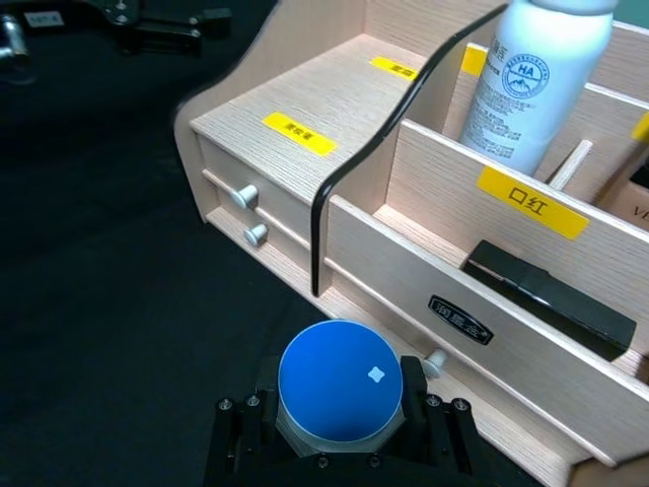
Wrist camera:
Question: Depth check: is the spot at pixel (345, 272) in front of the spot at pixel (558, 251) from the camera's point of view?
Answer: no

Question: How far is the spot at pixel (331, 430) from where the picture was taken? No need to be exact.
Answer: 16 cm

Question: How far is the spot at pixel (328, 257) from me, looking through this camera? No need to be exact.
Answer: 22 cm

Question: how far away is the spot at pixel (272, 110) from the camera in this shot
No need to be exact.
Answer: 25 cm

